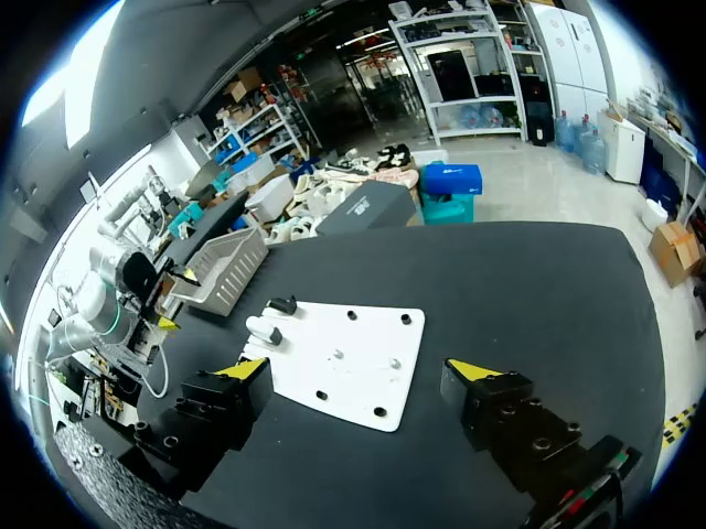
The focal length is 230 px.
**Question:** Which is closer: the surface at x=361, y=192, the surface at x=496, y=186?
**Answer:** the surface at x=361, y=192

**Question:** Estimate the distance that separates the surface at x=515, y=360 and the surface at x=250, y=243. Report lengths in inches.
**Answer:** 23.1 inches

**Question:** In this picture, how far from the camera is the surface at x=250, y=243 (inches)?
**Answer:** 21.3 inches

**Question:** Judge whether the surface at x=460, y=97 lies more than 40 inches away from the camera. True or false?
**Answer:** true

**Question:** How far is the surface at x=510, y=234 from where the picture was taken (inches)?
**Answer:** 12.6 inches

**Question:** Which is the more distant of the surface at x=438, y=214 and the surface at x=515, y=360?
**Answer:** the surface at x=438, y=214

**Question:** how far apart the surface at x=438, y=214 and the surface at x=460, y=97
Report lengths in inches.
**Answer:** 82.3 inches

